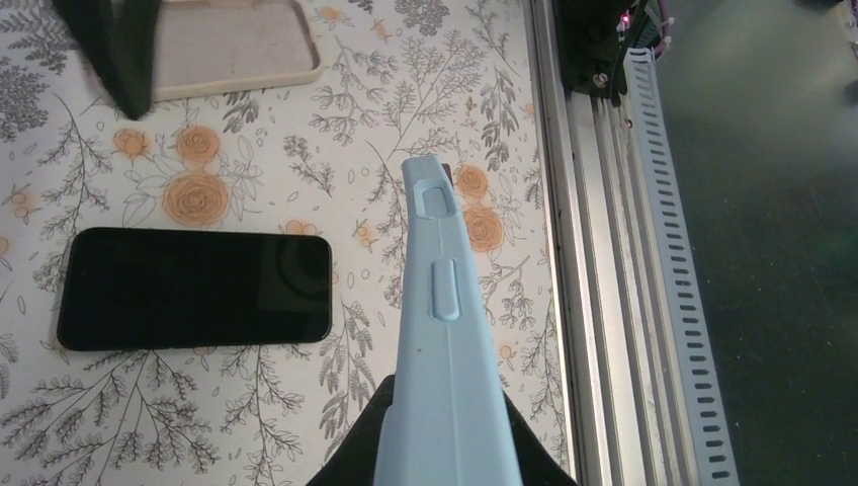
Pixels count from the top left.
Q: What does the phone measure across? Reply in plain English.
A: Approximately 7.0 centimeters.
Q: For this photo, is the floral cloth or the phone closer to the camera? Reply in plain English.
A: The phone is the nearer one.
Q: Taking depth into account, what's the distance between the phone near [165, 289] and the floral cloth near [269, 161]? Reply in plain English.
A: That's roughly 10.8 centimeters.
